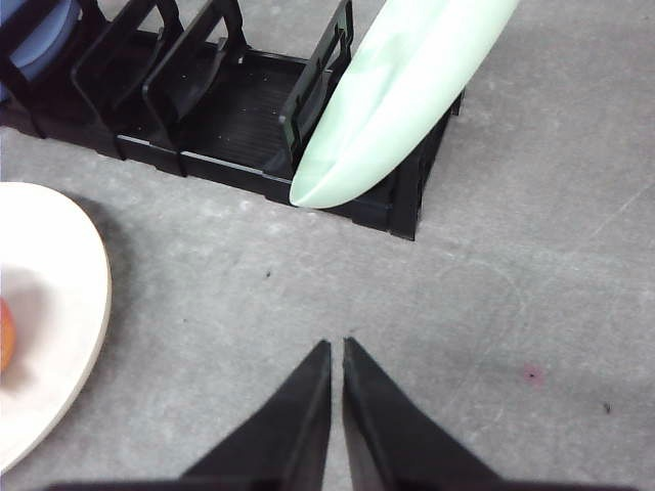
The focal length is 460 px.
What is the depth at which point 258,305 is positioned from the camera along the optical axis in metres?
0.277

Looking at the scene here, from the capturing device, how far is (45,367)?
0.271m

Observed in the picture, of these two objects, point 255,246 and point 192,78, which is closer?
point 255,246

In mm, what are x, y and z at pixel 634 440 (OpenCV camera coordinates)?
(143, 94, 222)

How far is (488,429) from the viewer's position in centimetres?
23.2

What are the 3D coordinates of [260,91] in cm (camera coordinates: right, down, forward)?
(-5.8, -11.6, 35.3)

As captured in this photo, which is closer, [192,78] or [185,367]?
[185,367]

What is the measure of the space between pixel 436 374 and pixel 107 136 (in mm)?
270

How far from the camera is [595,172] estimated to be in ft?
0.961

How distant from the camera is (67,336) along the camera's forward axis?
280 mm

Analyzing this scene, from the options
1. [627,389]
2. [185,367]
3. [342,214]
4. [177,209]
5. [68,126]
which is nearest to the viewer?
[627,389]

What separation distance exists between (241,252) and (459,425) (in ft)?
0.532

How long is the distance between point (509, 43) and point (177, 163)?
26.2 cm

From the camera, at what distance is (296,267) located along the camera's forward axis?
28.6 centimetres

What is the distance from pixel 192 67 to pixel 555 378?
31.3cm

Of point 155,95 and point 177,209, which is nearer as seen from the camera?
point 155,95

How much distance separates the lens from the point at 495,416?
234mm

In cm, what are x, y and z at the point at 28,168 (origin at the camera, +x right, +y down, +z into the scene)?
(-23.3, -5.7, 35.1)

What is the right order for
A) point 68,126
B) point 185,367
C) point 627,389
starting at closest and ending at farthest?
point 627,389
point 185,367
point 68,126

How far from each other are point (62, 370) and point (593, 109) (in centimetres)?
37.1

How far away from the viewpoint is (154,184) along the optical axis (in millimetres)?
329

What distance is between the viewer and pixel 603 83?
0.326 metres

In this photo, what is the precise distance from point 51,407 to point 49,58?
0.268 m
